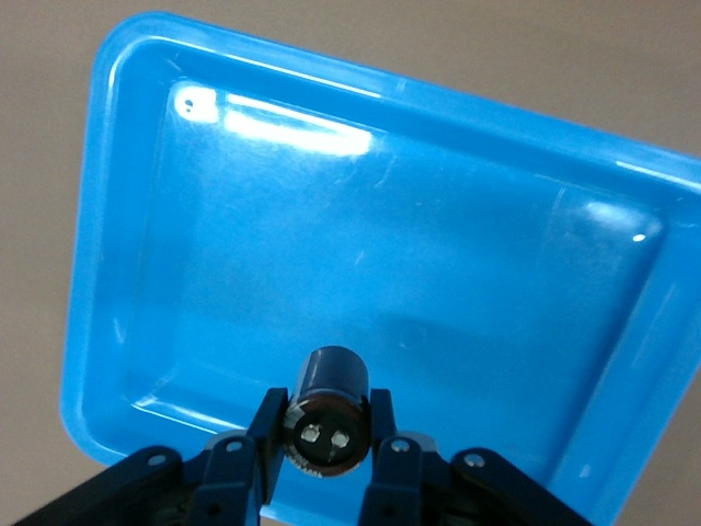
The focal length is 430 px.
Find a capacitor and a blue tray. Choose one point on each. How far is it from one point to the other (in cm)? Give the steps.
Capacitor: at (326, 416), depth: about 13.4 cm
Blue tray: at (286, 202), depth: about 24.1 cm
Offset across the image: about 8.9 cm
Depth offset = 24.1 - 13.4 = 10.7 cm
Straight-line distance = sqrt(offset across the image^2 + depth offset^2) = sqrt(8.9^2 + 10.7^2) = 13.9 cm
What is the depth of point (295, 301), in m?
0.255
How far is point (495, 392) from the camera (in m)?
0.257
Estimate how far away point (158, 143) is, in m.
0.238
